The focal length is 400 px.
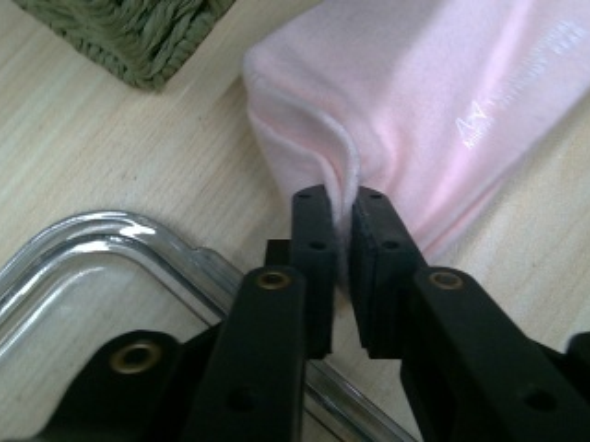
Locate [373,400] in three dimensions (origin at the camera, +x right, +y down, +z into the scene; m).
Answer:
(0.021, 0.047, 0.104)

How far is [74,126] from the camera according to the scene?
120 millimetres

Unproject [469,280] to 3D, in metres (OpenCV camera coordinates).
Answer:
(0.031, 0.011, 0.069)

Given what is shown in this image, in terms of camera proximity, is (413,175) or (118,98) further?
(118,98)

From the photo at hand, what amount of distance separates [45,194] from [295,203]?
0.076 metres

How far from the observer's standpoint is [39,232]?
0.376 ft

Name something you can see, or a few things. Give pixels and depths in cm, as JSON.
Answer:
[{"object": "pink sock", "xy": [456, 102], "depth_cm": 10.2}]

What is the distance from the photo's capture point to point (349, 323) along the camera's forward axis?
10.7 centimetres

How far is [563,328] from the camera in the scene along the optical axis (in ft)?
0.350

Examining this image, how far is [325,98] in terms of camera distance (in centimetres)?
10.2

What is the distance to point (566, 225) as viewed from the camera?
4.41 inches

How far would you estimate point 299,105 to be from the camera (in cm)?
10.0

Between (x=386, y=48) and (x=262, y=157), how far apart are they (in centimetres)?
4.4

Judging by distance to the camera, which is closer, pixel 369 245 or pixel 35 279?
pixel 369 245

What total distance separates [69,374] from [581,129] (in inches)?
6.40

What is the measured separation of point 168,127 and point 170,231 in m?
0.031

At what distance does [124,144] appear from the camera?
4.68 inches
